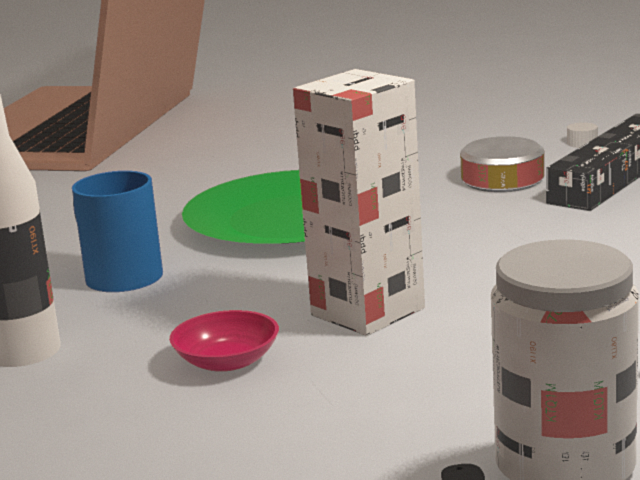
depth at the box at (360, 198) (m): 1.0
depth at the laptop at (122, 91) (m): 1.5
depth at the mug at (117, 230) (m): 1.2
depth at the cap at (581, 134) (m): 1.5
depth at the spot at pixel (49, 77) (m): 1.9
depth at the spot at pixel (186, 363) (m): 1.0
